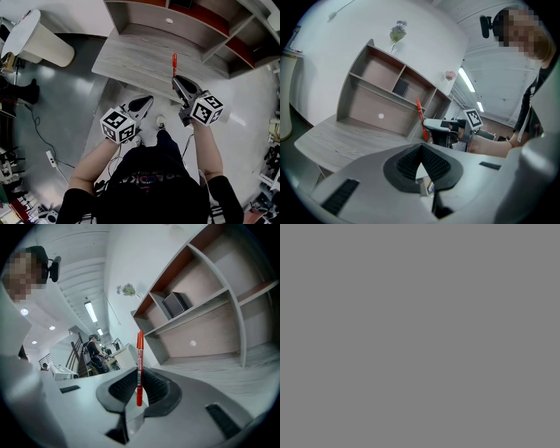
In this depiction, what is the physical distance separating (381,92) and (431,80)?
0.465m

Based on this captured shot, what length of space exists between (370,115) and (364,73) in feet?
1.045

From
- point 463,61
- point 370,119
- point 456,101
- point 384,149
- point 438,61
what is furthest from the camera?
point 456,101

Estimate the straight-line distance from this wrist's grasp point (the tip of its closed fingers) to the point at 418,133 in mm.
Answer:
611

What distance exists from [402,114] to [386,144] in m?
0.276

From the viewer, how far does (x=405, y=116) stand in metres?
0.579

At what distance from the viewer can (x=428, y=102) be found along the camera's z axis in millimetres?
523

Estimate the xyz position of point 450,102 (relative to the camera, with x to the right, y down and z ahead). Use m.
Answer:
(0.297, -0.094, 0.639)

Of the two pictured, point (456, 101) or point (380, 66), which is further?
point (456, 101)

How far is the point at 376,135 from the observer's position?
394mm

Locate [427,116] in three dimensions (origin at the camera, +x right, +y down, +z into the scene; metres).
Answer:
(0.062, 0.055, 0.691)

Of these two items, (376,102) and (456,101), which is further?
(456,101)

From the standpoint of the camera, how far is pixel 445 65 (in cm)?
65.4

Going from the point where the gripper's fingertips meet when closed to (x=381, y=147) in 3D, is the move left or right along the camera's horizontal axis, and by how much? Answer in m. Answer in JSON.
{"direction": "left", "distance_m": 0.245}

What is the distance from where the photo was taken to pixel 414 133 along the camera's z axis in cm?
52.3

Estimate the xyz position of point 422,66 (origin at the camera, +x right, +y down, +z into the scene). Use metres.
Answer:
(0.010, -0.422, 0.546)

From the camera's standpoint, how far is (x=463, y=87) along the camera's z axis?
119.44 inches

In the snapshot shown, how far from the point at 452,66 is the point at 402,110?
2.656 ft

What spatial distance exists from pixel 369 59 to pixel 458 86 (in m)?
3.846

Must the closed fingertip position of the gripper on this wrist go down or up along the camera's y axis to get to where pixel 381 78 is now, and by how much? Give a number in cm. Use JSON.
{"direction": "up", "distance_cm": 29.4}

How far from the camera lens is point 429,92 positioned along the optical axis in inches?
21.74

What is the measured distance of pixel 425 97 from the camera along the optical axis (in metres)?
0.579

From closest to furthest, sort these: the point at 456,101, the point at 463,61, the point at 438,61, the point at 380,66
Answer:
the point at 380,66 → the point at 438,61 → the point at 463,61 → the point at 456,101

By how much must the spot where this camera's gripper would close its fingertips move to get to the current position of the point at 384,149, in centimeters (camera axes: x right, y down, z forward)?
(-22.4, 16.9, 21.4)

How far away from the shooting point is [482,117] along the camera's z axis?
442.5 centimetres

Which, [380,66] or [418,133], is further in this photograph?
[418,133]

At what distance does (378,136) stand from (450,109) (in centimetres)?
544.8
